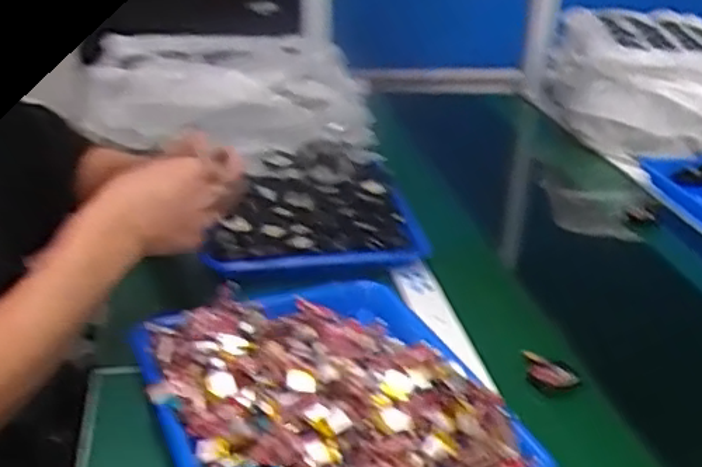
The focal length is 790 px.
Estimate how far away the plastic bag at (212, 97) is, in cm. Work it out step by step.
Edge pixels: (83, 92), (372, 115)
Actual size ≈ 43.9 cm
Size in the image = √((372 - 83)² + (115 - 92)²) = 290 px
Depth = focal length × actual size / size in the image = 790 × 43.9 / 290 = 119.6 cm
